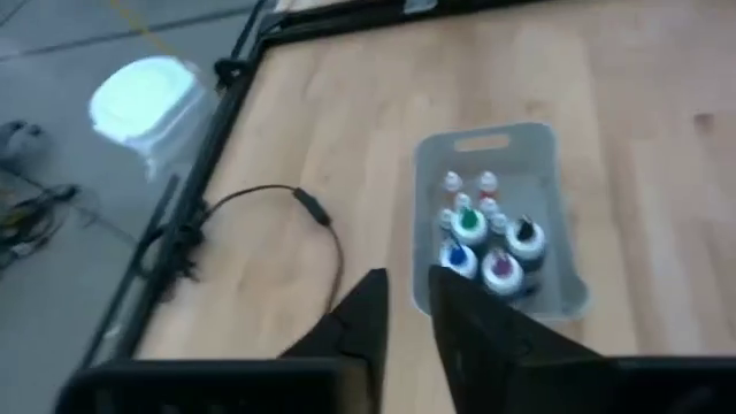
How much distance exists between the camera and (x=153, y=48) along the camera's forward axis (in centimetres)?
260.3

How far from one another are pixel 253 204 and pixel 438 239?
0.27 meters

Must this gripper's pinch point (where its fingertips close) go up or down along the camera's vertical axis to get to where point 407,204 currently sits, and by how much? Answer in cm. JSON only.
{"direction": "up", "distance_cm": 2.7}

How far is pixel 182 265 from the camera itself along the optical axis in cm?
47.4

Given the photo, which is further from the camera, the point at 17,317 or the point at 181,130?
the point at 17,317

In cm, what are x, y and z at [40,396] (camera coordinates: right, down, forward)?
(-126.5, 71.1, 141.5)

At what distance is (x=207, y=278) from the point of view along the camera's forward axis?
476mm

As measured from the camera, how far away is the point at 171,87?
3.842 feet

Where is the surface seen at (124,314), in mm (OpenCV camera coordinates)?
(-314, 132, 470)

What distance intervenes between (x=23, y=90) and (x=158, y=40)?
1.15 metres

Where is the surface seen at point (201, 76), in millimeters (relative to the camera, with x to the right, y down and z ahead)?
(-550, -437, 1204)

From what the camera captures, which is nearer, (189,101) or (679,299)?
(679,299)

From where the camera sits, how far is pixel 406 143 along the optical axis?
0.50 meters

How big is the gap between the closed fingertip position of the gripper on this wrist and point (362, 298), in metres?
0.03

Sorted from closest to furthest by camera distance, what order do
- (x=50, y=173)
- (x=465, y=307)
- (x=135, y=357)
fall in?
1. (x=465, y=307)
2. (x=135, y=357)
3. (x=50, y=173)

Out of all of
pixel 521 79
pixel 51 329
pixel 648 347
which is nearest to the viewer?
pixel 648 347

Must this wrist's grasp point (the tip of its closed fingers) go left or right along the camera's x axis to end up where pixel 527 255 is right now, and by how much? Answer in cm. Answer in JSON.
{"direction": "right", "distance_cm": 11.1}

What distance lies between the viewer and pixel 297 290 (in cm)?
43.3

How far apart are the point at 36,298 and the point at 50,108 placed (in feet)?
5.20

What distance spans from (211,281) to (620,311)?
452 millimetres

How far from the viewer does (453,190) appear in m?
0.43

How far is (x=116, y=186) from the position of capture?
1909 millimetres

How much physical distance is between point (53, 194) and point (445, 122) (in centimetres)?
236.3

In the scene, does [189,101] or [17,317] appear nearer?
[189,101]

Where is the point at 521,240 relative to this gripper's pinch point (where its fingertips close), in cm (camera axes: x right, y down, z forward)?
(10.9, 0.5, 18.5)

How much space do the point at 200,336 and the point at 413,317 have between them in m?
0.25

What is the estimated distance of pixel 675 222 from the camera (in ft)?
1.17
